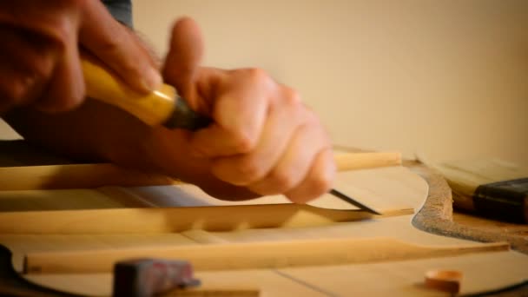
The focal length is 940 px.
Operator: Hey, how wide's the hand tool on bench @ (x=154, y=104)?
Robot: 32 mm.
Operator: How far is the hand tool on bench @ (x=154, y=104) from where the picture was taken?
Robot: 694 mm.
